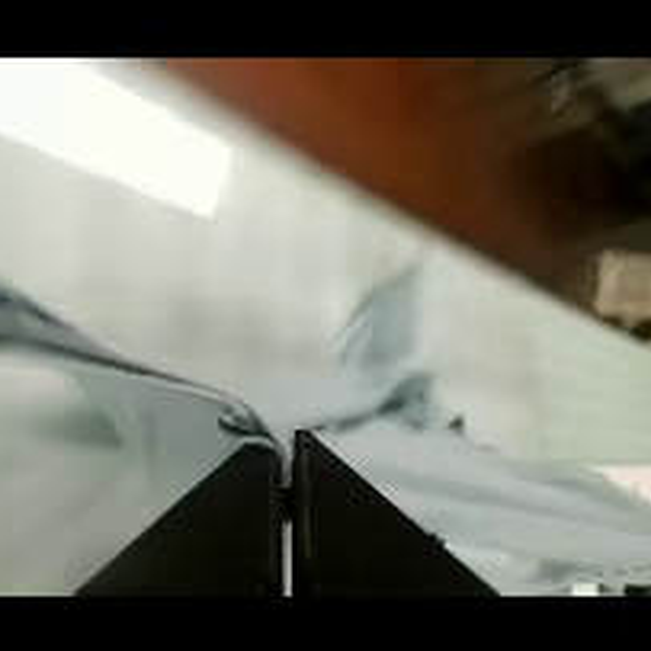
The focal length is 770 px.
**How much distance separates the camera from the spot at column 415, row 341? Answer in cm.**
82.2 cm.

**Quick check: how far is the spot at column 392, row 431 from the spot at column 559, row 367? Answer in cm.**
53.9 cm.

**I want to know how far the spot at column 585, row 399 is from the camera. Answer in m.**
1.259 m.

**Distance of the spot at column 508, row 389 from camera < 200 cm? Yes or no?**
Yes.

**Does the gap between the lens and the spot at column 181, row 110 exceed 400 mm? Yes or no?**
Yes.

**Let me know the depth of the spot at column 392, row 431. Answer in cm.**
73.7 cm.

